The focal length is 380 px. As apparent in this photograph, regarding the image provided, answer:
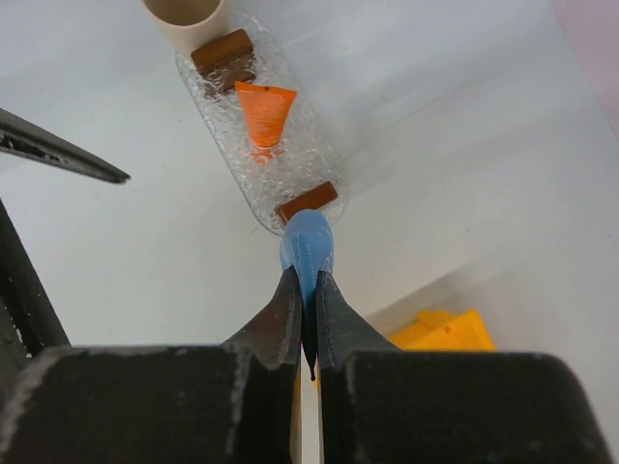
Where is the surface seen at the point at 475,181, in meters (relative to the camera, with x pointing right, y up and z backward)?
(0.196, 0.064, -0.457)

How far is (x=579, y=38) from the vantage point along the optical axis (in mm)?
458

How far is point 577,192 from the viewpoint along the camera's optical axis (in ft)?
1.53

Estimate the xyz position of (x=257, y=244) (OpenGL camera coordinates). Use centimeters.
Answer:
(-6.4, -1.1, -43.3)

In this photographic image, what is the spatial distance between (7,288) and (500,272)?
0.56m

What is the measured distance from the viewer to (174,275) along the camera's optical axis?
424 mm

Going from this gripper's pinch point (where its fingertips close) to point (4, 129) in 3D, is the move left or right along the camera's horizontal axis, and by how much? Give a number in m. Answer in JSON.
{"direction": "left", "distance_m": 0.098}

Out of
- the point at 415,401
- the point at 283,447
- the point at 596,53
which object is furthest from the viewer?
the point at 596,53

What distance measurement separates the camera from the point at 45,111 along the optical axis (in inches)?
16.59

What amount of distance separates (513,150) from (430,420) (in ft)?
1.67

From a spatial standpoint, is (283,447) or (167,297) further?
(167,297)

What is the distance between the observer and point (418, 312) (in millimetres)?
443

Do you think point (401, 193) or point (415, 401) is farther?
point (401, 193)

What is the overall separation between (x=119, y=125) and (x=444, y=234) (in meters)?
0.40

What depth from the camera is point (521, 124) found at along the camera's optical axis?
0.47 meters

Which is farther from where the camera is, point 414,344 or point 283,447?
point 414,344

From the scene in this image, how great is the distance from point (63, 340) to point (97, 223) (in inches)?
5.33

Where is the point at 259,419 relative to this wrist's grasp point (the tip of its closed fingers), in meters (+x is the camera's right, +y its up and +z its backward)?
(-0.004, -0.002, 0.111)

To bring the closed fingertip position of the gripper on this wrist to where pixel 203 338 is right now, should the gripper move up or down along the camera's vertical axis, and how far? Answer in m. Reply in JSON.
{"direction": "down", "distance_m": 0.101}

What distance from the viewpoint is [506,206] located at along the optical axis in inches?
18.07

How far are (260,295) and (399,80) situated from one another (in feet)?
1.00

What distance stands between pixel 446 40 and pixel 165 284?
0.45m

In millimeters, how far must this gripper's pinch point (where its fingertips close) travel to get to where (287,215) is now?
210

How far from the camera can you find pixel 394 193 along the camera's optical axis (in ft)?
1.47

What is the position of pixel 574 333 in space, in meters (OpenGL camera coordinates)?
(0.320, -0.123, -0.459)

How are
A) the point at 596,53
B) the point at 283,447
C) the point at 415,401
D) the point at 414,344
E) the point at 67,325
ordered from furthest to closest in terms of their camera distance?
the point at 596,53 → the point at 67,325 → the point at 414,344 → the point at 283,447 → the point at 415,401

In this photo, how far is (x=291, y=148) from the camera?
0.44 metres
